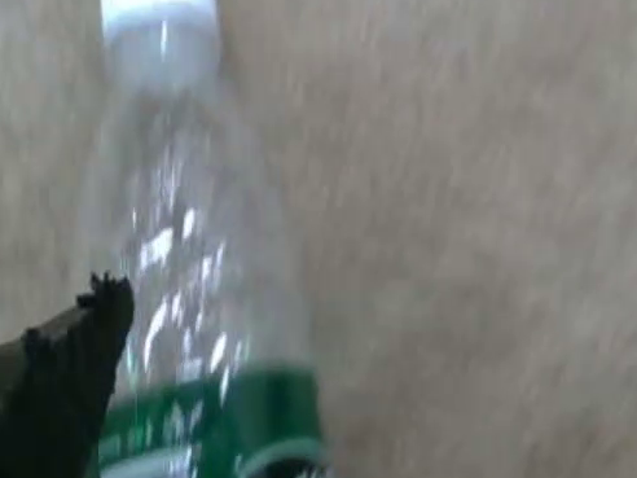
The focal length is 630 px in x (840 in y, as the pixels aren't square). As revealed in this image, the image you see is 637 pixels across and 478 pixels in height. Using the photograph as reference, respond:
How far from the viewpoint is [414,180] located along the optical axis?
0.204m

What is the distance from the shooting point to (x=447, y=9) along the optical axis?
0.214m

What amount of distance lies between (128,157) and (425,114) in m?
0.094

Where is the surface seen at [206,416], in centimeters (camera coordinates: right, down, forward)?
(-2.4, 2.9, 13.4)

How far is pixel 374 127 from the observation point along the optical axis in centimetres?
20.6

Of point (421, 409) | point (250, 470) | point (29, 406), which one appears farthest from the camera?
point (421, 409)

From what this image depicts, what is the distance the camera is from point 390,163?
0.204 meters

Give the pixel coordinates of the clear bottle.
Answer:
(210,406)

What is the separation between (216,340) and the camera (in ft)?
0.469

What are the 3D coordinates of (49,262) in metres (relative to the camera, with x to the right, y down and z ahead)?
(-0.079, 0.006, 0.191)

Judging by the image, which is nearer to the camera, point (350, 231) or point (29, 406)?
point (29, 406)

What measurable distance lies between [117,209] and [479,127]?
116 millimetres

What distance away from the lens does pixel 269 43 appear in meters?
0.207

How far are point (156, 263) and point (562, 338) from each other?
0.129 meters

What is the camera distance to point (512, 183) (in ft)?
0.678

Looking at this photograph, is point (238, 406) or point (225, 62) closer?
point (238, 406)

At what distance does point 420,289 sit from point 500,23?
74 millimetres

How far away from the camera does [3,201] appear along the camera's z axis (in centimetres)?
19.3
